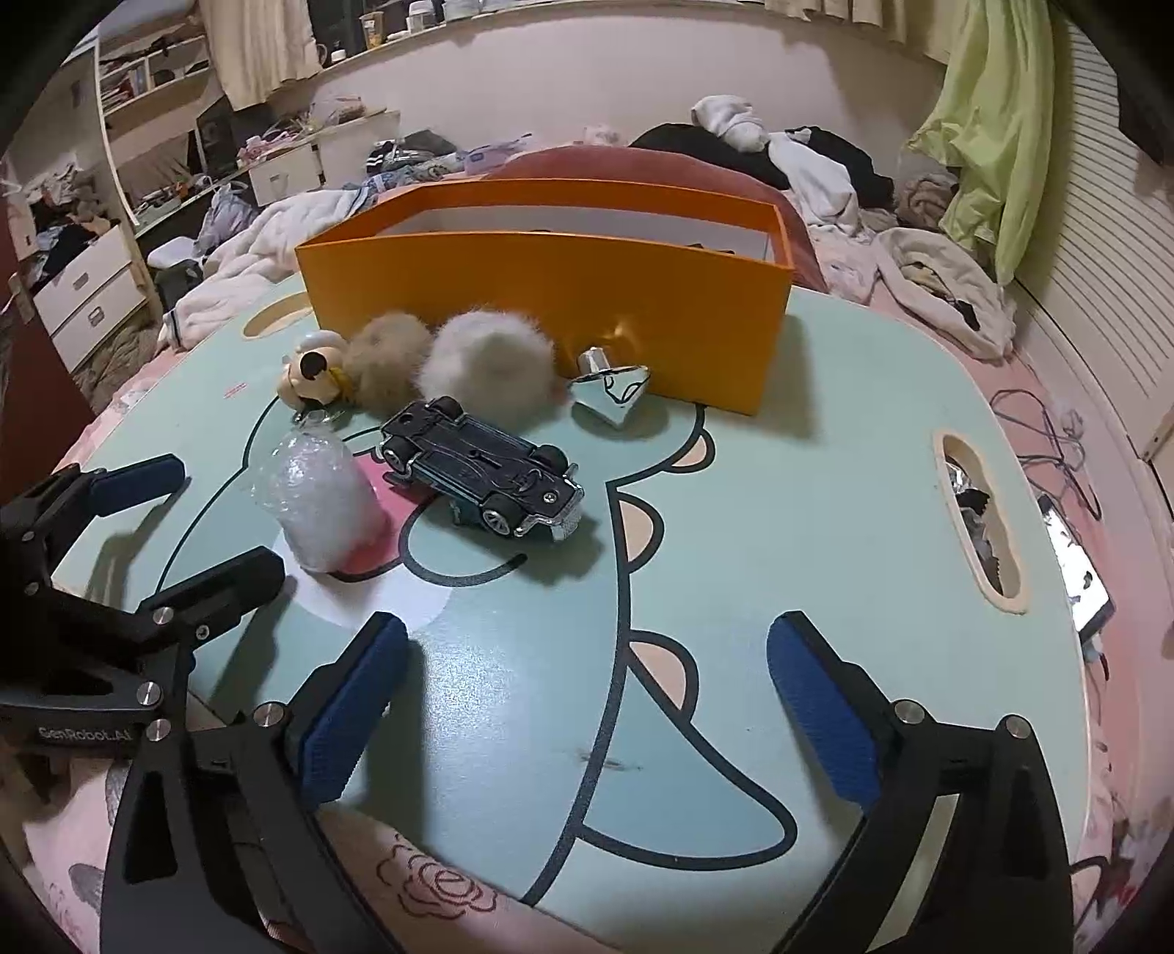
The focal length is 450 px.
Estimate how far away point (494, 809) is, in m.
0.087
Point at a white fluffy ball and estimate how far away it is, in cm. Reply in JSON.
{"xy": [489, 364], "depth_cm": 15.6}
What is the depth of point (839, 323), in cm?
24.4
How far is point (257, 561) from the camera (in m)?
0.113
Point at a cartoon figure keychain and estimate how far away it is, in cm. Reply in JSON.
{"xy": [312, 371], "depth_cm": 16.3}
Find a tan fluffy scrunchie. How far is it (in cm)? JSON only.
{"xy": [386, 357], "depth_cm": 16.4}
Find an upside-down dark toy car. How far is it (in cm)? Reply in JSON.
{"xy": [481, 467], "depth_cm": 12.8}
